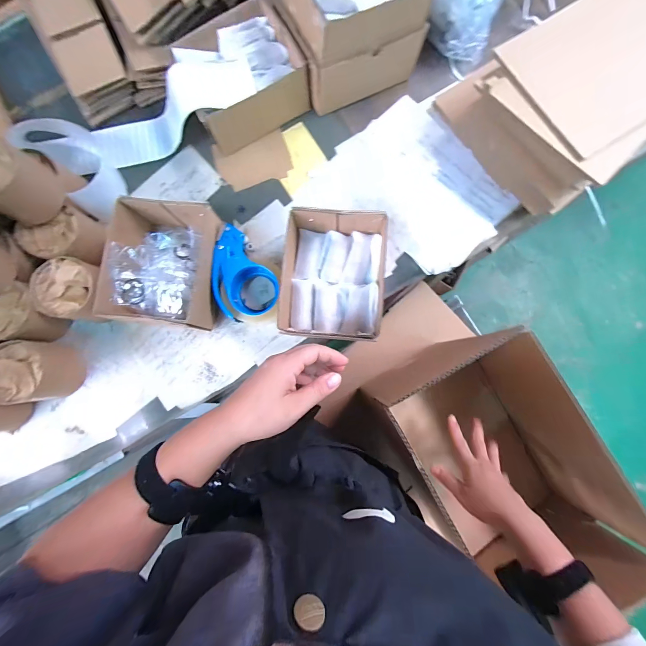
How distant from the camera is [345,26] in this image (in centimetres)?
43.4

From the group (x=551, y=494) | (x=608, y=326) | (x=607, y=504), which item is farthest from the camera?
(x=608, y=326)

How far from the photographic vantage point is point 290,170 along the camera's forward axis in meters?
0.555

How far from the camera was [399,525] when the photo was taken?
9.64 inches

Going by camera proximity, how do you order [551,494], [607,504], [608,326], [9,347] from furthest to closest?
[608,326] > [551,494] > [9,347] > [607,504]

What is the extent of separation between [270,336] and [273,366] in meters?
0.230

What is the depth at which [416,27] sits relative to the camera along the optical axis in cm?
47.6

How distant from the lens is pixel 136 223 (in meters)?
0.507

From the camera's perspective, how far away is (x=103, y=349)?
514mm

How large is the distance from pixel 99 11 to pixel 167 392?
662 millimetres

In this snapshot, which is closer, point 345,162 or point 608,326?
point 345,162

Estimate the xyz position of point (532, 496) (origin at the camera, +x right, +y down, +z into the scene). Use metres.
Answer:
(0.383, 0.317, 0.560)

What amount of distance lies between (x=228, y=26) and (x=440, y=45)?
0.376 meters

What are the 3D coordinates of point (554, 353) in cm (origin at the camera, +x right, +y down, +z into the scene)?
(90.7, 11.9, 119.9)

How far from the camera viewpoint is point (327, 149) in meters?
0.549

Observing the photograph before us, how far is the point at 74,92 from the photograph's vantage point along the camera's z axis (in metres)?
0.532

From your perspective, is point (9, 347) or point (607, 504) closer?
point (607, 504)

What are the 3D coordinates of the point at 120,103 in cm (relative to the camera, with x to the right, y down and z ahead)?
(-37.0, -39.9, 55.8)

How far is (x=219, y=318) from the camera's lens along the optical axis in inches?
20.70

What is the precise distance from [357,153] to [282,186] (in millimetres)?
147

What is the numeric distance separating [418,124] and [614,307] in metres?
1.245

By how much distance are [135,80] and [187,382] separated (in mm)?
520

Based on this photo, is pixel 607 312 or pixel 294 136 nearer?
pixel 294 136
